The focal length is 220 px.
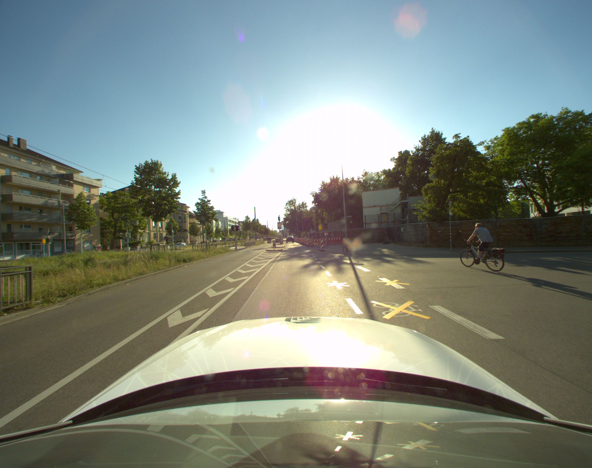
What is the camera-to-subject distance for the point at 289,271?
955cm

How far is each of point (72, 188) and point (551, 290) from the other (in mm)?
62203

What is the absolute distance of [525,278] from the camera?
6898 mm

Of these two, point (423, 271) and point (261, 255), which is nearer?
point (423, 271)

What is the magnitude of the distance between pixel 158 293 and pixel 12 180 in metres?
47.2

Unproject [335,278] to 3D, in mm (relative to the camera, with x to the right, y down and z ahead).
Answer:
(1246, 1567, 7737)

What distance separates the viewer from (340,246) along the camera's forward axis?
94.1 feet

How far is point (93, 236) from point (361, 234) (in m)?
53.6

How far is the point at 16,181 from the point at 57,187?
6159 millimetres

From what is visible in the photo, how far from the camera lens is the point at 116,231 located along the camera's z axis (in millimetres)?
52016

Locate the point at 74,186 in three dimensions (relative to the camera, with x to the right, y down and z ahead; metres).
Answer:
(-43.06, -8.68, 42.30)

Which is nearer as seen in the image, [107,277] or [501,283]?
[501,283]

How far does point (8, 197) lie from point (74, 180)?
10.4 m

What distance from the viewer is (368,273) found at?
8.54 meters

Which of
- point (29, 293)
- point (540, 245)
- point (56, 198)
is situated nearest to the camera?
point (29, 293)

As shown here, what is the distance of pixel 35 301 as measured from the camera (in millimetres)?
5191

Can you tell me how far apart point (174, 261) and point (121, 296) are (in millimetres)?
6856

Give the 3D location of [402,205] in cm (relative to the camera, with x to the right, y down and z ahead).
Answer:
(1801, -475, 3886)

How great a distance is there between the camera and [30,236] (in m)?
34.3

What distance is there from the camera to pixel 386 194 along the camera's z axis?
1479 inches

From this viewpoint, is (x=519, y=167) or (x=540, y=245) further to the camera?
(x=519, y=167)

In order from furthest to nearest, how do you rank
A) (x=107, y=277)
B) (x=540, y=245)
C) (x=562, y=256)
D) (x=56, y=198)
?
(x=56, y=198)
(x=540, y=245)
(x=562, y=256)
(x=107, y=277)

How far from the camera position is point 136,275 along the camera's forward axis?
9.01 metres
